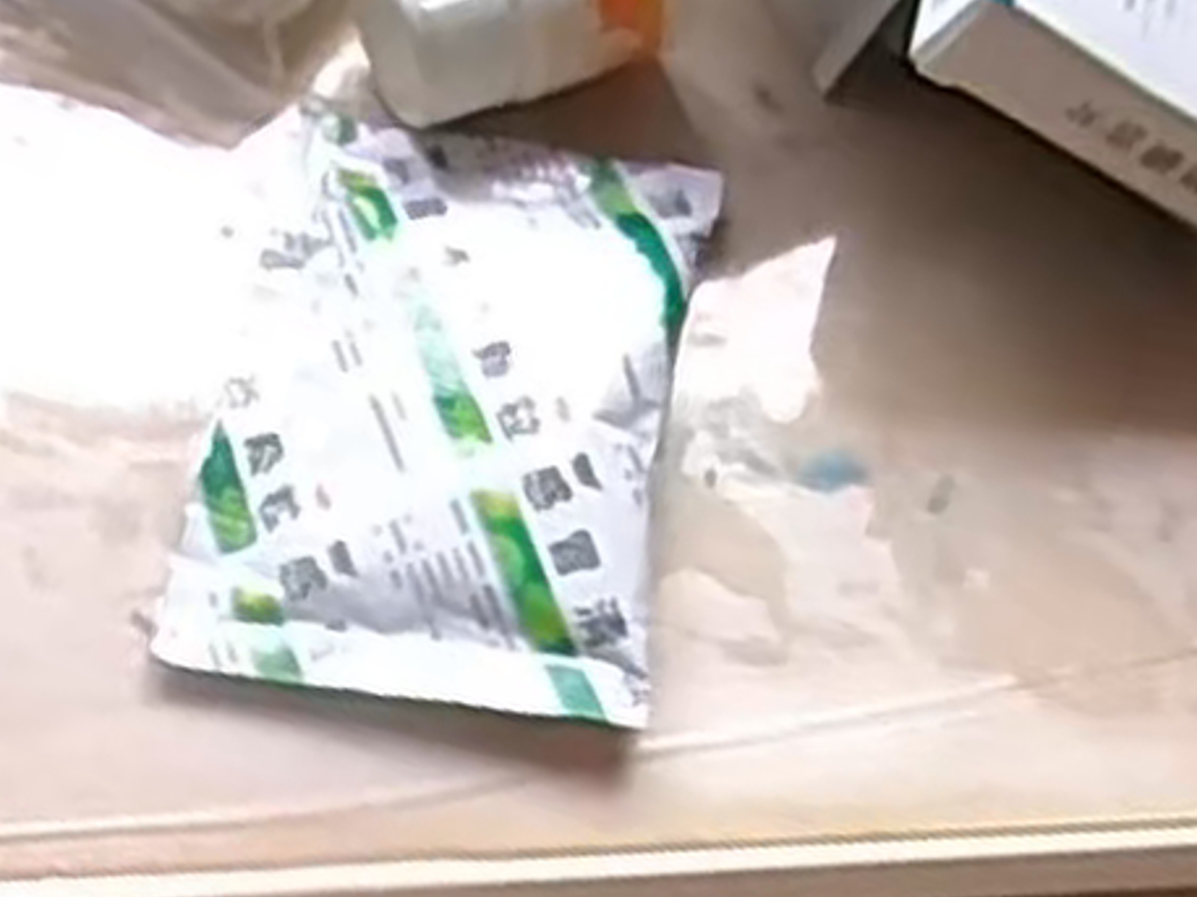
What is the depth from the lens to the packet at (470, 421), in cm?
30.5
